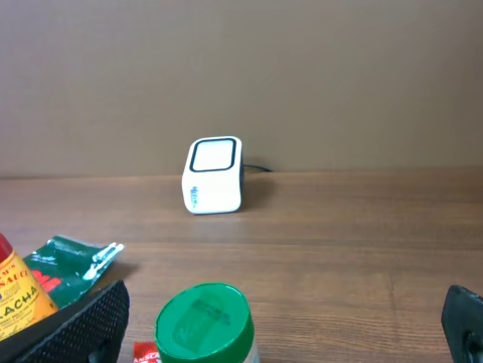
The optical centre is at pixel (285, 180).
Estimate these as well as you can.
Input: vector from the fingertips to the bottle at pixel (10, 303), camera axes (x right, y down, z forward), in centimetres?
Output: -20.5, 5.6, 14.6
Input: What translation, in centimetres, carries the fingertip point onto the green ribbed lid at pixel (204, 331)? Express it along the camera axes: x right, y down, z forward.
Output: -5.3, 6.4, 11.9
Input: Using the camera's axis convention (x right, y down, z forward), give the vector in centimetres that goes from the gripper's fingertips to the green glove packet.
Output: -26.9, 6.8, 30.7
